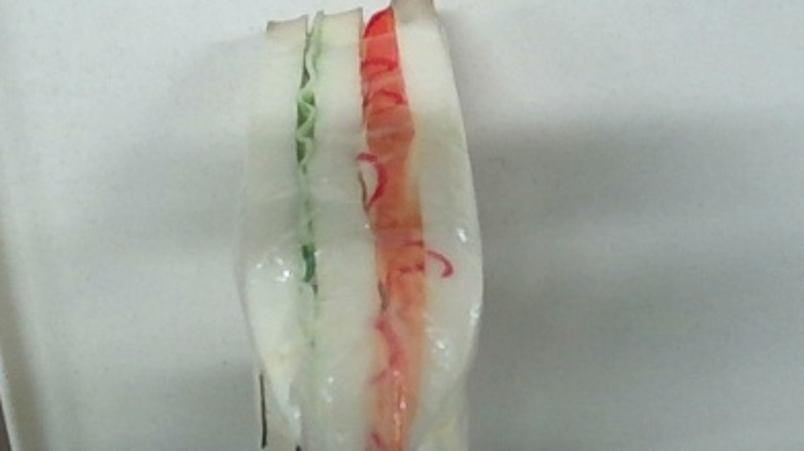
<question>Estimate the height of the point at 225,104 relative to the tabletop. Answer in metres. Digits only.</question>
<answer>0.000</answer>
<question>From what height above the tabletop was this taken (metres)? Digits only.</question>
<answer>0.247</answer>
